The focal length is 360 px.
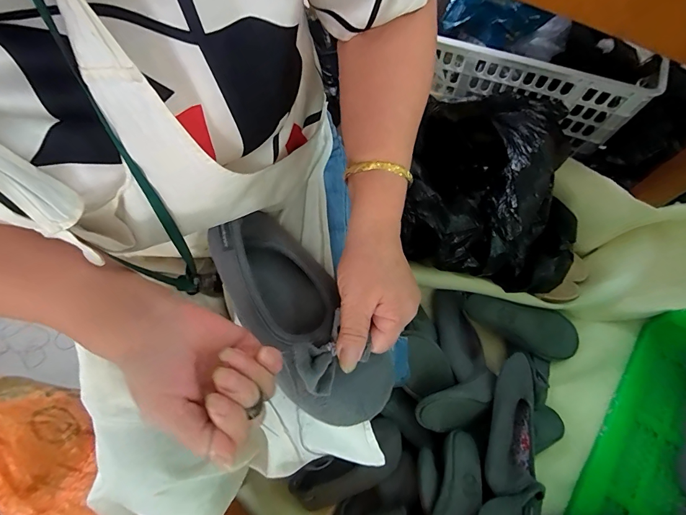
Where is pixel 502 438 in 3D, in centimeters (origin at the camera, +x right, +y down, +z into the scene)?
(28.5, 32.4, 64.2)

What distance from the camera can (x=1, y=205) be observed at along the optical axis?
0.186m

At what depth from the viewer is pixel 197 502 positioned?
368mm

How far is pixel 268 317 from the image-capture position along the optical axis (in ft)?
1.035

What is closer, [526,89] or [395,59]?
[395,59]

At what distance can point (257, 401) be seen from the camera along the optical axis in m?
0.248

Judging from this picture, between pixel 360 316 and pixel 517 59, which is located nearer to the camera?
pixel 360 316

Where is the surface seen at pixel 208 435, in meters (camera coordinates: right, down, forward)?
(-0.084, 0.111, 0.224)

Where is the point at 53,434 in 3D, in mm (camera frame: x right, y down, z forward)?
(-387, 236, 480)

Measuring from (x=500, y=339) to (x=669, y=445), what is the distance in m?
0.361

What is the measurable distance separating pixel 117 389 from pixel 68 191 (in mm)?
220

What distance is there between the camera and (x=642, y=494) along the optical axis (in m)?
0.684

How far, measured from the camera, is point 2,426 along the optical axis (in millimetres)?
463

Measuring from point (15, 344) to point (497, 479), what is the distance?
1050 mm

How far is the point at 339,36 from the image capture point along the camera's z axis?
0.975 feet

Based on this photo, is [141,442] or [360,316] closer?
[360,316]

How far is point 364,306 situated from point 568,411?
2.248ft

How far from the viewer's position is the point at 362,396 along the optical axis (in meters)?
0.299

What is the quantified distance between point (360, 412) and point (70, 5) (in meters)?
0.296

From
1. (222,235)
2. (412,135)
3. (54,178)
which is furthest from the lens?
(222,235)

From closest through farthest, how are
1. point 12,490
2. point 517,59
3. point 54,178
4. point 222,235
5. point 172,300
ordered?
point 54,178
point 172,300
point 222,235
point 12,490
point 517,59

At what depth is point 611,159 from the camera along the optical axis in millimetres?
783

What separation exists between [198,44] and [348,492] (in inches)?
28.33
